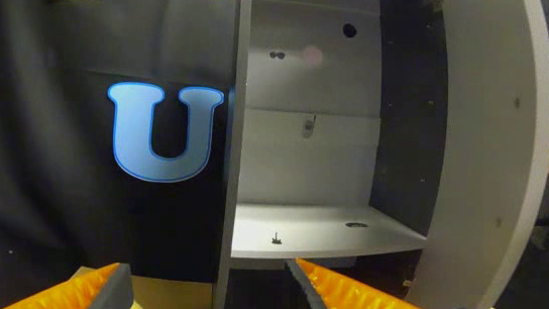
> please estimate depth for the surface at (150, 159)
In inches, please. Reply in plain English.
Seen from the camera, the surface at (150, 159) lies at a depth of 32.1 inches.
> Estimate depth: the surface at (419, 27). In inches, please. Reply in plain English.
From the lens, the surface at (419, 27) is about 22.5 inches away.
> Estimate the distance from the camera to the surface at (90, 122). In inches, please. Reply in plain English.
Along the camera's viewing axis, the surface at (90, 122) is 29.8 inches out.
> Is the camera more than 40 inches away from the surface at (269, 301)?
no
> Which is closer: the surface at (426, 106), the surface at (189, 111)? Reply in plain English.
Between the surface at (426, 106) and the surface at (189, 111), the one closer to the camera is the surface at (426, 106).
